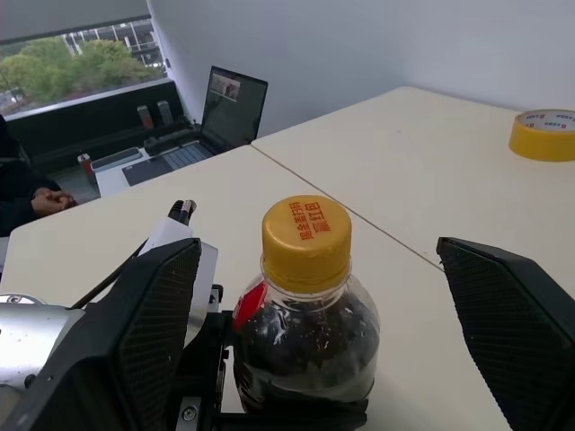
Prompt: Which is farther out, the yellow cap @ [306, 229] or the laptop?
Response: laptop

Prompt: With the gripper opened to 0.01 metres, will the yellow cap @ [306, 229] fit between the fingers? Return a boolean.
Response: False

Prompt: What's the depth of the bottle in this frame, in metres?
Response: 0.128

